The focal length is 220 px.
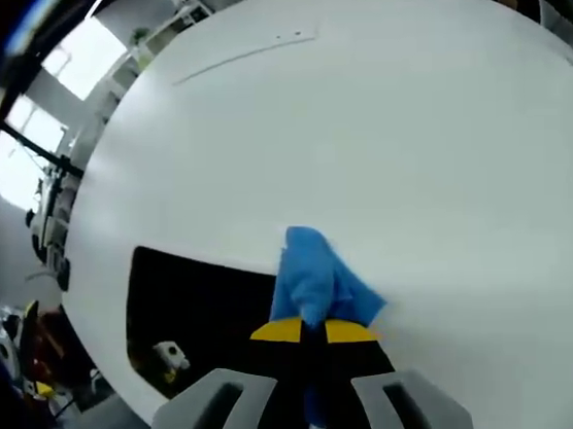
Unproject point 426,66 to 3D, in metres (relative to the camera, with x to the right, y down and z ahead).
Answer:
(0.151, -0.169, 0.163)

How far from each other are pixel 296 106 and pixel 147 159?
233mm

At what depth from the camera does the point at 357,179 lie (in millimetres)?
150

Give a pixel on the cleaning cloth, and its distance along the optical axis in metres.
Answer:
(316,283), 0.103 metres

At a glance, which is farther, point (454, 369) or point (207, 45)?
point (207, 45)

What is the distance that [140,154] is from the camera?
0.291 metres

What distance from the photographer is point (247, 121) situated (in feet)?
0.695

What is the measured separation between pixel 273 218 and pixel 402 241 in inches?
3.68

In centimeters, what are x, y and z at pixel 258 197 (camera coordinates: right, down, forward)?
(-2.3, -1.4, 17.5)

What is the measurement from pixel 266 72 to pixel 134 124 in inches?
13.20

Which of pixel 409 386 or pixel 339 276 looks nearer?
pixel 409 386

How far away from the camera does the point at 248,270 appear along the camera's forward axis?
156 mm

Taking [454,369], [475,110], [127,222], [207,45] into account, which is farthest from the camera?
[207,45]

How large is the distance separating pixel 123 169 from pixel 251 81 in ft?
0.899

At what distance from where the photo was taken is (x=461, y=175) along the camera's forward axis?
122 millimetres

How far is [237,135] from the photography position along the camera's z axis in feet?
0.689

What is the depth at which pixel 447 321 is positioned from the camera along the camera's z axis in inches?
3.84

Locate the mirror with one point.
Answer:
(203,319)

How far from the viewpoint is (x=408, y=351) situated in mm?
101
